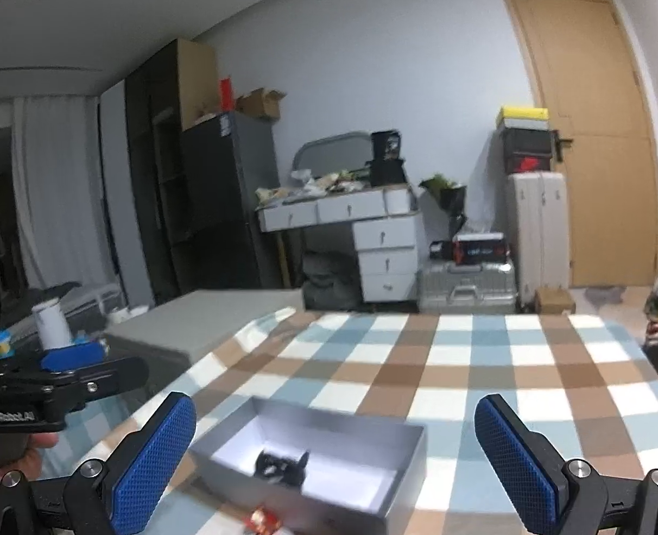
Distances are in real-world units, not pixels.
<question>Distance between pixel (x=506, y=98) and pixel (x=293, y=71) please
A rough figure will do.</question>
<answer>It's about 153 centimeters.</answer>
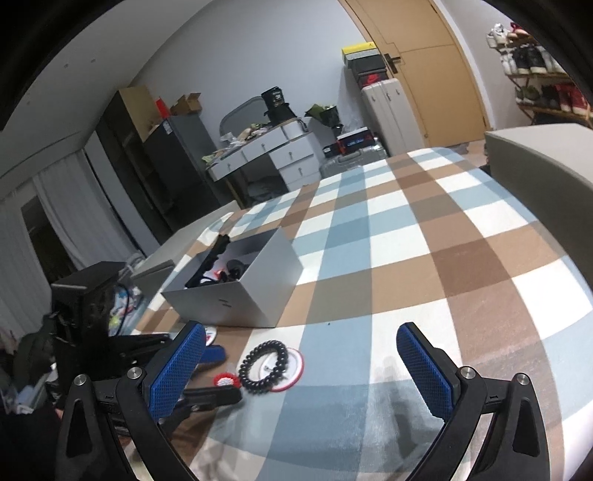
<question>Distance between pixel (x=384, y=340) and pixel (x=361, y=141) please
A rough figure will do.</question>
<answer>It's about 145 centimeters.</answer>
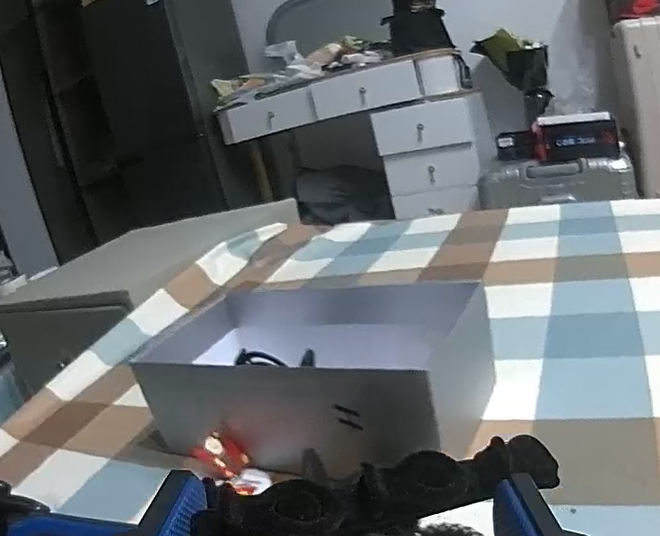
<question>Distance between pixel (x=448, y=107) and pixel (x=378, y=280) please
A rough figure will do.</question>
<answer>It's about 138 centimeters.</answer>
